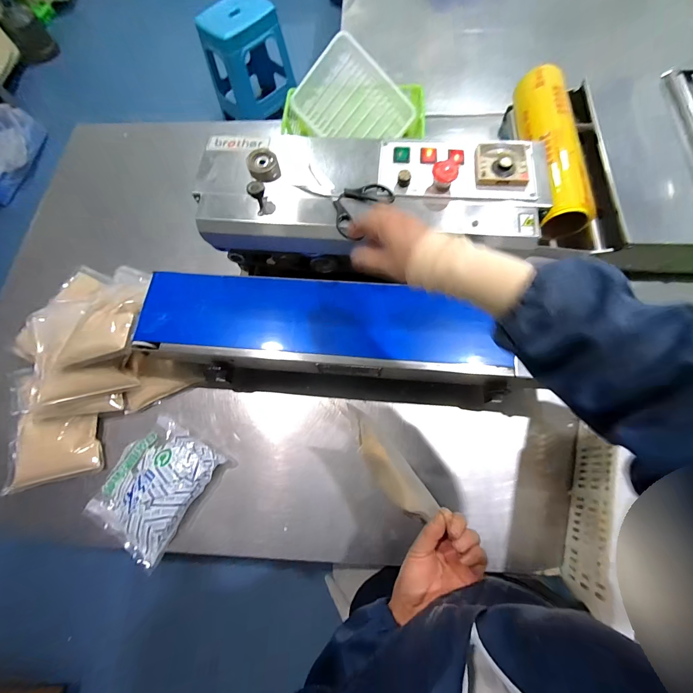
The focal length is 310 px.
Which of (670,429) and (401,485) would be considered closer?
(670,429)

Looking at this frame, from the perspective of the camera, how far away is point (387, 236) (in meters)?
0.313

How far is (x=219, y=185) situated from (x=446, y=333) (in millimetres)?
443

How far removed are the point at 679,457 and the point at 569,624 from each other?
0.455 feet

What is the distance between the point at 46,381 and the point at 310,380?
18.66 inches

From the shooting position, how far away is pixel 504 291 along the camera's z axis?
26.7cm

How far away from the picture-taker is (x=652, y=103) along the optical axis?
27.06 inches

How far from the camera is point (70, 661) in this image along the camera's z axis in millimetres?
1045

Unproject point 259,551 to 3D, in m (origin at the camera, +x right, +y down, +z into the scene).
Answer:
(-0.158, 0.371, 0.567)

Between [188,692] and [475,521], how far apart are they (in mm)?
1465

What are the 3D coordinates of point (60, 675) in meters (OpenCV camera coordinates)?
(-0.935, 1.077, 1.023)

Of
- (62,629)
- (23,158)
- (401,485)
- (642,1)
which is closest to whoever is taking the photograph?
(401,485)

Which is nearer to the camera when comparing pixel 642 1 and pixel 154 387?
pixel 154 387

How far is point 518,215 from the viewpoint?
0.448 meters

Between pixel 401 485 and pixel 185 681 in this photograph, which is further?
pixel 185 681

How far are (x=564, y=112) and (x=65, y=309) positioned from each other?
111.2cm

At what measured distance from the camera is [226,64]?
1.485 m

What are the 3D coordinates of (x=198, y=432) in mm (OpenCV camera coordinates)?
(-288, 168, 609)

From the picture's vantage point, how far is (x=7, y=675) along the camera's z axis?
0.970m

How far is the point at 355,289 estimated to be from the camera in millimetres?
568

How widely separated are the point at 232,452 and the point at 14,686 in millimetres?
1192

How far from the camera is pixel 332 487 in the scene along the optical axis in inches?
22.57

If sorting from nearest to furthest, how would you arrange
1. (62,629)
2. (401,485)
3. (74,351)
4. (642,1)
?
(401,485), (74,351), (642,1), (62,629)
